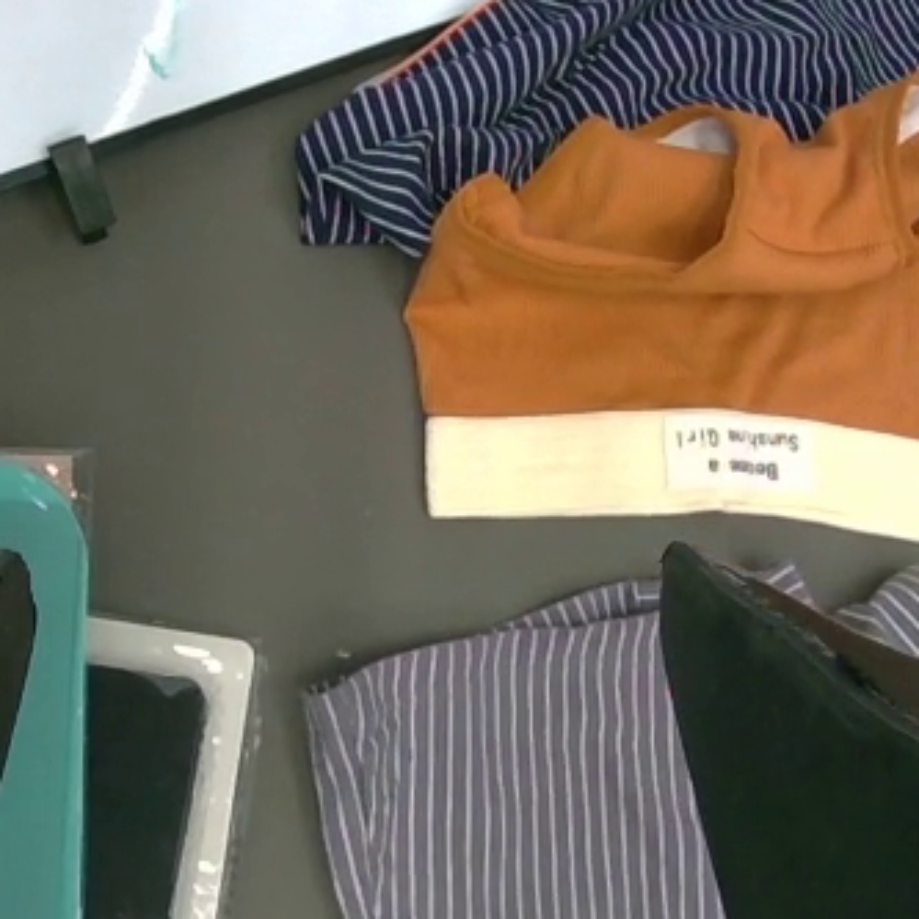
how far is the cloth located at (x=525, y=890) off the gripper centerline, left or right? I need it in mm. Right 63mm.
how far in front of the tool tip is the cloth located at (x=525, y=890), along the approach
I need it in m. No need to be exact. 0.03m.
